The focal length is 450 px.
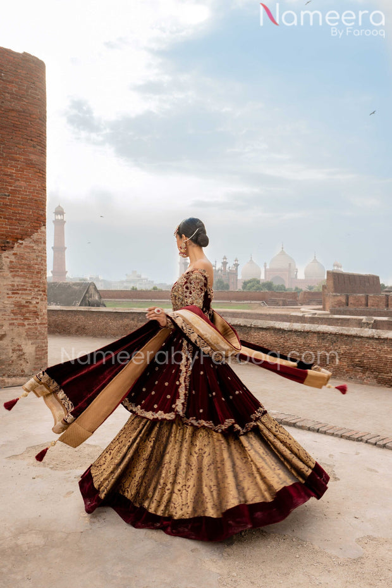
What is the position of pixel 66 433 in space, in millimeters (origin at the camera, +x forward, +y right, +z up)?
(3105, -889, -952)

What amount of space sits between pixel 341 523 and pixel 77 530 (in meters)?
1.82

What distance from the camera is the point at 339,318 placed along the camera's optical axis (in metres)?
17.1

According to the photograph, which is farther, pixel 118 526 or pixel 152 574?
pixel 118 526

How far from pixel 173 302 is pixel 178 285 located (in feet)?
0.45

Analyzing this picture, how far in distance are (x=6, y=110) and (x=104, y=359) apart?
20.1 feet

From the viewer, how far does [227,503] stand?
9.43 feet

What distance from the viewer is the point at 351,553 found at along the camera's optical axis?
2.81 metres

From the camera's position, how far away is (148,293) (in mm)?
45062

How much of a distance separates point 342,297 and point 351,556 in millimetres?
24815

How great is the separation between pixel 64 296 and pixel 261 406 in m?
17.0

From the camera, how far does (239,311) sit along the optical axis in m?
22.7

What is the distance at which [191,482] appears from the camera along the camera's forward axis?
9.69ft

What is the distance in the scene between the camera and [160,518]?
9.98 feet

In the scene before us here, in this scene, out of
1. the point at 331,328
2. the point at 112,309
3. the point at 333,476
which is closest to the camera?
the point at 333,476

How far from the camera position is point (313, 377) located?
10.7 feet

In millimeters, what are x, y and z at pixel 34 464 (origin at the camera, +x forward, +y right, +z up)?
(4242, -1511, -1590)

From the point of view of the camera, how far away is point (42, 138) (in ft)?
26.6

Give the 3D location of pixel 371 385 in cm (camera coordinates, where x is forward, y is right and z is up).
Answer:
(857, 331, -173)

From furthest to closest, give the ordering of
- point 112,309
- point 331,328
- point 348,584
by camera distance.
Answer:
point 112,309 > point 331,328 > point 348,584

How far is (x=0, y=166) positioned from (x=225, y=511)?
267 inches

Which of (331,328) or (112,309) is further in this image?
(112,309)

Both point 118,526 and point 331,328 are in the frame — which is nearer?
point 118,526
